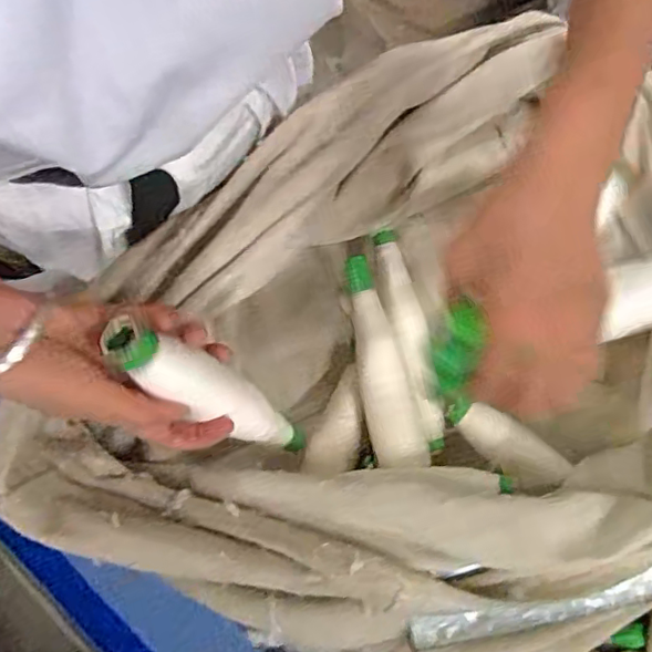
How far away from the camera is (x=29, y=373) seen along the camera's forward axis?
13.96 inches

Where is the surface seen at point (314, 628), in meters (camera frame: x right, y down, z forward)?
(-0.004, 0.200, 0.428)

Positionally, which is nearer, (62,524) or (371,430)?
(62,524)

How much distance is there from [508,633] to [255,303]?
316 millimetres

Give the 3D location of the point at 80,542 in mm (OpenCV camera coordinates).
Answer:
(-143, 129, 400)

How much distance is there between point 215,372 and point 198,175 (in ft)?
0.433

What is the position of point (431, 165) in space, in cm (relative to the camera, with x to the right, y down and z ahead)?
(8.4, -12.5, 48.4)

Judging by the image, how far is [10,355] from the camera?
13.62 inches

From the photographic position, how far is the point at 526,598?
0.407 metres

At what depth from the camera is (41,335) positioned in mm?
355

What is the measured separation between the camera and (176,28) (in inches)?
9.14

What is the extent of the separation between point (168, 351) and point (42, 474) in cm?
12.9

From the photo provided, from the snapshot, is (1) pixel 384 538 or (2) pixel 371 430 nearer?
(1) pixel 384 538

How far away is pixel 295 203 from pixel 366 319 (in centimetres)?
10.9

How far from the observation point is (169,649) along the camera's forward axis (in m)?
0.942

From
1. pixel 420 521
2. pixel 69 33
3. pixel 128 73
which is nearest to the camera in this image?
pixel 69 33

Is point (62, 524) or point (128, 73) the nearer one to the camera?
point (128, 73)

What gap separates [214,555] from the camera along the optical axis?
40.3cm

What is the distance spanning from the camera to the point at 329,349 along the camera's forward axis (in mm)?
535

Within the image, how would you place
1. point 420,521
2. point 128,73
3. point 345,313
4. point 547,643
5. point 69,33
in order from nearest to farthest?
point 69,33
point 128,73
point 420,521
point 547,643
point 345,313

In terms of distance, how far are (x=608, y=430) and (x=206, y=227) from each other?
14.24 inches

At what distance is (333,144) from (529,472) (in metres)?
0.286

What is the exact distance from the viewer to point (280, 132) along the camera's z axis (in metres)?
0.459
